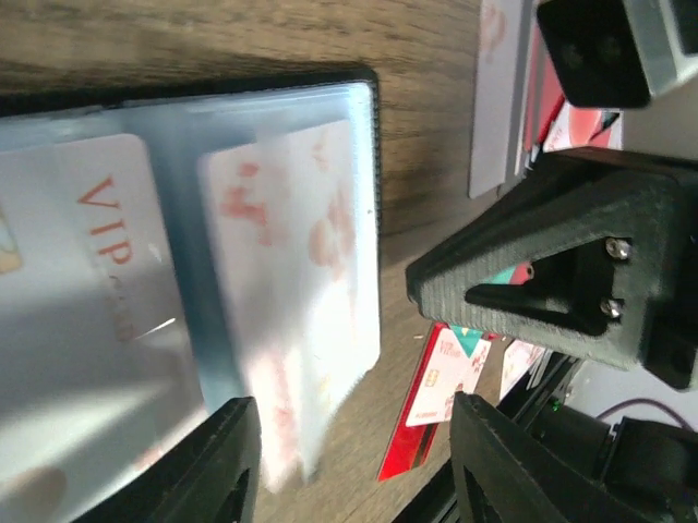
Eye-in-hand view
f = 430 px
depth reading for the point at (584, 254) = 14.5 cm
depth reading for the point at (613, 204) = 12.4 cm
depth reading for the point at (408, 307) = 18.9 cm
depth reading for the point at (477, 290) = 15.3 cm
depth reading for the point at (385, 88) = 13.9 cm
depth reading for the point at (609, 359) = 14.6 cm
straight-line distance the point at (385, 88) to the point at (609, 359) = 11.9 cm
